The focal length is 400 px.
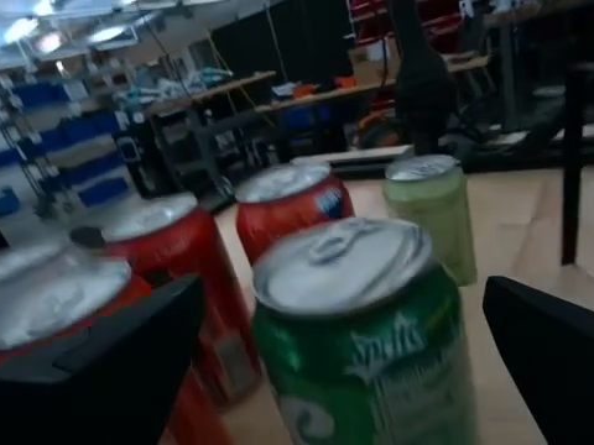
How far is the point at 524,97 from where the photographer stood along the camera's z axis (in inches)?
110.29

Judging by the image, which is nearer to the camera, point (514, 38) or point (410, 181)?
point (410, 181)

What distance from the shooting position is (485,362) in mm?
230

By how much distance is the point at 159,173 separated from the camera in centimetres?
416.3

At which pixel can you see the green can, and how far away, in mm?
[360, 334], 101 mm

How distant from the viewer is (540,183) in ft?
1.674

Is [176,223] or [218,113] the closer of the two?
[176,223]

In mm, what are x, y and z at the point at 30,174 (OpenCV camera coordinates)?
(-3188, -569, 4886)

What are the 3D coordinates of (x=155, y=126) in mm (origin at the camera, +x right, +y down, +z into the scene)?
(-1347, -914, 3873)

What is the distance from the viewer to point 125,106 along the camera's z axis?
3968mm

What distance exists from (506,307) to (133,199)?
17.604 ft

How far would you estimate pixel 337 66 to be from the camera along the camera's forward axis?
160.72 inches

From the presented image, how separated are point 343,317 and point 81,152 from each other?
18.407 feet

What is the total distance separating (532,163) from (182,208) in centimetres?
51.6

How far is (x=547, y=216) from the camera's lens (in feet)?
1.417

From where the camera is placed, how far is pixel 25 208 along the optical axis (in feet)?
15.943

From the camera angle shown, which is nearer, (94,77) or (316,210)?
(316,210)

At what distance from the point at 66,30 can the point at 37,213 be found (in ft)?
7.717
